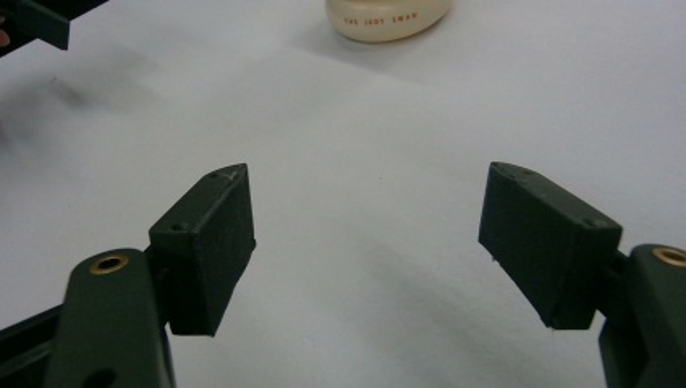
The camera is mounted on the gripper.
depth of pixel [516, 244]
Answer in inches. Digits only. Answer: 3.5
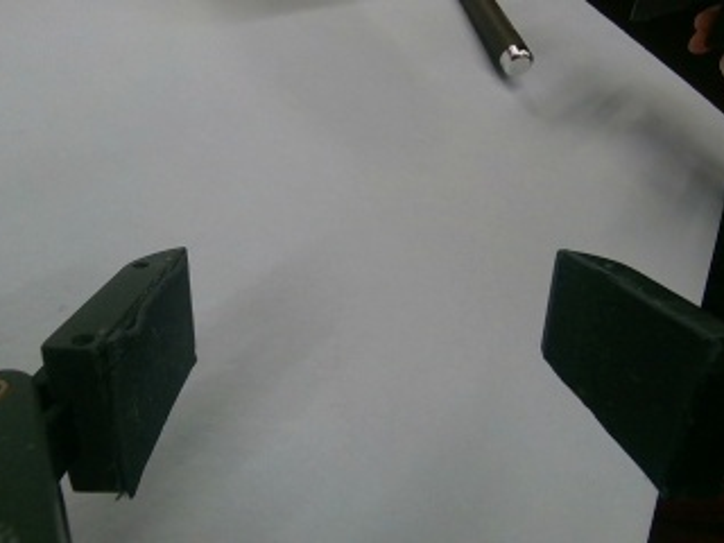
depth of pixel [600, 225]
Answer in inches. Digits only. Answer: 11.6
